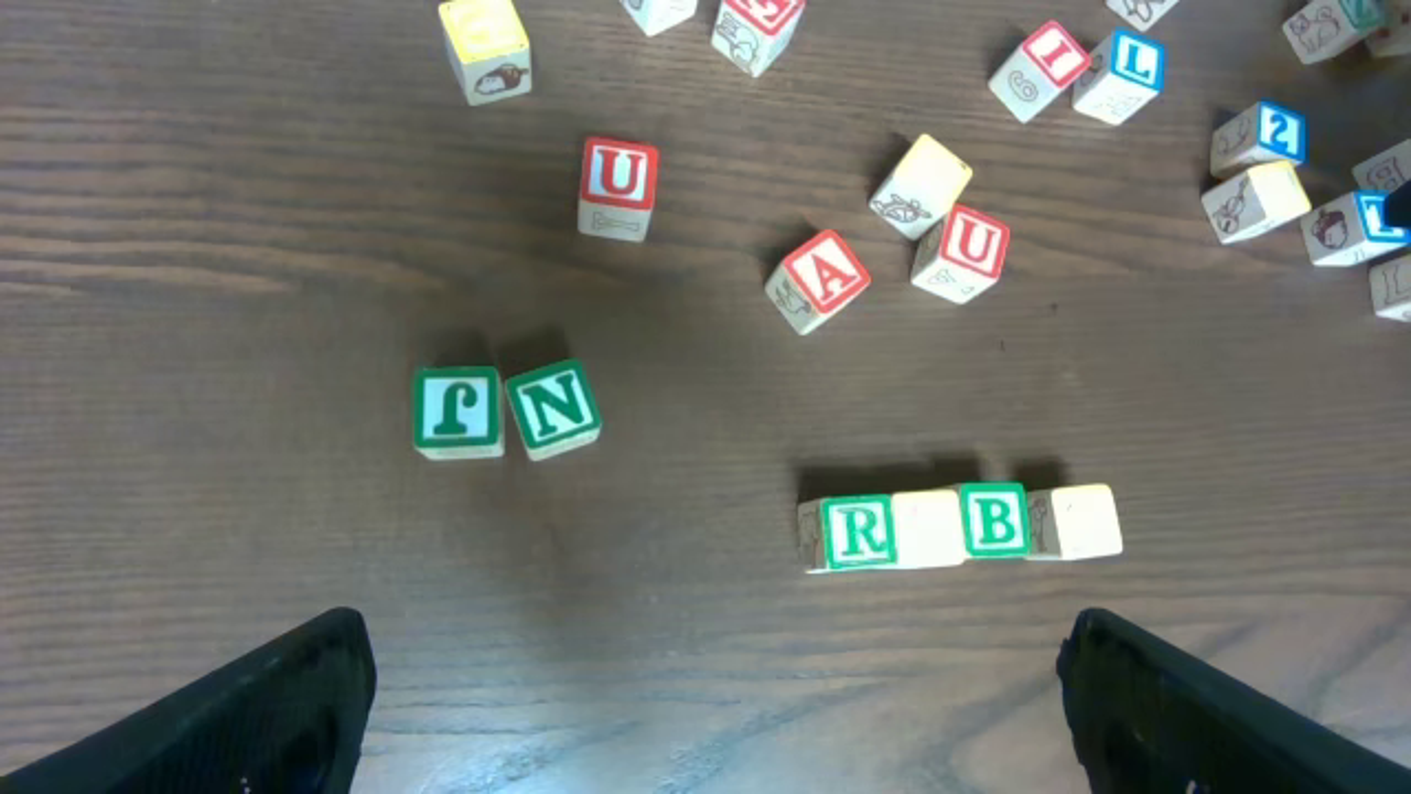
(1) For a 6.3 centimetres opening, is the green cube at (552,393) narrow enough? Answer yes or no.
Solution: yes
